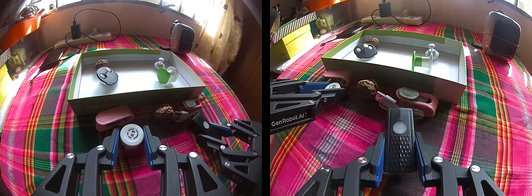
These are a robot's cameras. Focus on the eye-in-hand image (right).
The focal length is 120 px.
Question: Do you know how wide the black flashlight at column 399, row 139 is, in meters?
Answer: 0.026 meters.

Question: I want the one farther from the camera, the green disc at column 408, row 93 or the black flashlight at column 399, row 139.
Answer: The green disc.

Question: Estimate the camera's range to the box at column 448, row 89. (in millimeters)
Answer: 140 millimeters.

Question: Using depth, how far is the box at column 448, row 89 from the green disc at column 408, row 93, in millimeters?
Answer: 49 millimeters.

